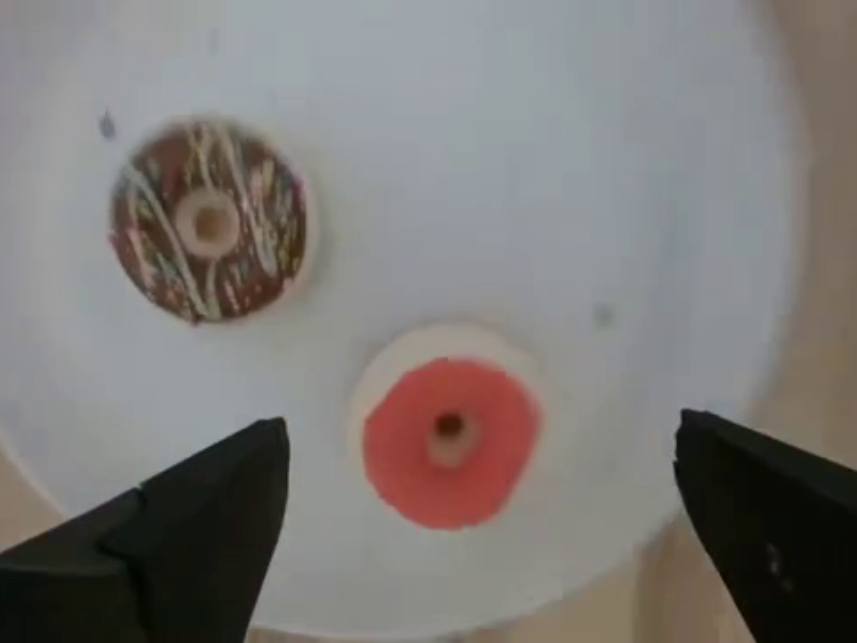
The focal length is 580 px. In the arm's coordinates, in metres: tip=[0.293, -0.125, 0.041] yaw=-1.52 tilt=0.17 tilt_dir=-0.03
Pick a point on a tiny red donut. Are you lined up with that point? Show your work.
Tiny red donut: pixel (449, 438)
Where the gripper would land: (468, 396)
Offset right in the picture ≈ -0.005 m
Offset up in the picture ≈ -0.011 m
Picture right, in the arm's axes = (cos(yaw), sin(yaw)) = (cos(-1.52), sin(-1.52)) = (0.051, -0.999)
Picture up, in the arm's axes = (-sin(yaw), cos(yaw)) = (0.999, 0.051)
Move = offset right × picture right + offset up × picture up = -0.005 × (0.051, -0.999) + (-0.011) × (0.999, 0.051) = (-0.011, 0.004) m
Goal = tip + move = (0.293, -0.125) + (-0.011, 0.004) = (0.282, -0.121) m
Length of the move = √((-0.011)² + 0.004²) = 0.012 m
Lined up (within 0.02 m)? 0.012 < 0.02, so yes
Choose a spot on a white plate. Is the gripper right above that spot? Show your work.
White plate: pixel (599, 161)
Where the gripper would land: (468, 396)
Offset right in the picture ≈ 0.033 m
Offset up in the picture ≈ 0.052 m
Picture right, in the arm's axes = (cos(yaw), sin(yaw)) = (cos(-1.52), sin(-1.52)) = (0.051, -0.999)
Picture up, in the arm's axes = (-sin(yaw), cos(yaw)) = (0.999, 0.051)
Move = offset right × picture right + offset up × picture up = 0.033 × (0.051, -0.999) + 0.052 × (0.999, 0.051) = (0.054, -0.030) m
Goal = tip + move = (0.293, -0.125) + (0.054, -0.030) = (0.347, -0.155) m
Length of the move = √(0.054² + (-0.030)²) = 0.062 m
Lined up (within 0.02 m)? 0.062 ≥ 0.02, so no
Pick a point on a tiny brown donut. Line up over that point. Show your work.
Tiny brown donut: pixel (208, 218)
Where the gripper would land: (468, 396)
Offset right in the picture ≈ -0.058 m
Offset up in the picture ≈ 0.039 m
Picture right, in the arm's axes = (cos(yaw), sin(yaw)) = (cos(-1.52), sin(-1.52)) = (0.051, -0.999)
Picture up, in the arm's axes = (-sin(yaw), cos(yaw)) = (0.999, 0.051)
Move = offset right × picture right + offset up × picture up = -0.058 × (0.051, -0.999) + 0.039 × (0.999, 0.051) = (0.036, 0.060) m
Goal = tip + move = (0.293, -0.125) + (0.036, 0.060) = (0.329, -0.065) m
Length of the move = √(0.036² + 0.060²) = 0.070 m
Lined up to begin with (within 0.02 m)? 0.070 ≥ 0.02, so no
